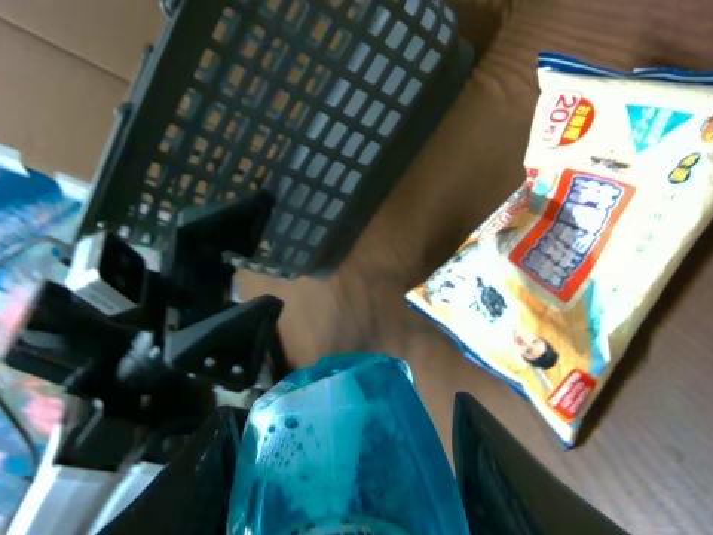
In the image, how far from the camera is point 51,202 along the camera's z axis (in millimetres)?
833

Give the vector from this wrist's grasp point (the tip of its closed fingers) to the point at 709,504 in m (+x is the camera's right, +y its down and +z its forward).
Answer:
(0.166, 0.074, 0.132)

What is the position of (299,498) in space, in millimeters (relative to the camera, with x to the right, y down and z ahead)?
(-9, 36, 75)

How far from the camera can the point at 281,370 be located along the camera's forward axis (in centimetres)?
59.4

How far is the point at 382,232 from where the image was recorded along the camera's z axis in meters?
0.53

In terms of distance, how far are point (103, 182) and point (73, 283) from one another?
0.489ft

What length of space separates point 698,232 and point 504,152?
18.5 cm

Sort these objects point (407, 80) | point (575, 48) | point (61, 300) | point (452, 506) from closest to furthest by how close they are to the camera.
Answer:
1. point (452, 506)
2. point (61, 300)
3. point (575, 48)
4. point (407, 80)

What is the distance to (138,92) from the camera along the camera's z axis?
1.248 feet

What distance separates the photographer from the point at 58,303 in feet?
1.12

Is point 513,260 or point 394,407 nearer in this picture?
point 394,407

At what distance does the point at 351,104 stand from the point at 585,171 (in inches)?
9.38

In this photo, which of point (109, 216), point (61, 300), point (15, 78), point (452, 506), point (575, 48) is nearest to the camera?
point (452, 506)

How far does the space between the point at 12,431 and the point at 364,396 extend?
4.202 ft

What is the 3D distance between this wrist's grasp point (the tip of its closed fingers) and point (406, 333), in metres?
0.35

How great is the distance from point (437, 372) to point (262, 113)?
271mm

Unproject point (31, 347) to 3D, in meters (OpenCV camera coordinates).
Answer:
(-0.237, 0.058, 0.339)

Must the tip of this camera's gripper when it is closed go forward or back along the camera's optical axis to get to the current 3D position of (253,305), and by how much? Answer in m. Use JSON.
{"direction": "forward", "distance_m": 0.192}

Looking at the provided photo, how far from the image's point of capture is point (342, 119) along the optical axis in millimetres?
460

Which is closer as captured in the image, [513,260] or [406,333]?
[513,260]

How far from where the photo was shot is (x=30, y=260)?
0.87 meters

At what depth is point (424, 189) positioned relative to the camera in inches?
19.19

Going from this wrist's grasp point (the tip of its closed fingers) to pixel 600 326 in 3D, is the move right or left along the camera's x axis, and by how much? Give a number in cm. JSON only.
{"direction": "right", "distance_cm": 13.8}

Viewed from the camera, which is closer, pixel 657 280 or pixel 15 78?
pixel 657 280

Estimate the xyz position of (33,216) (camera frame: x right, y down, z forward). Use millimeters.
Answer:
(-581, -92, 835)

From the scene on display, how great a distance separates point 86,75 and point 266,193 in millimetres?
579

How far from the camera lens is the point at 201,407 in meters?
0.42
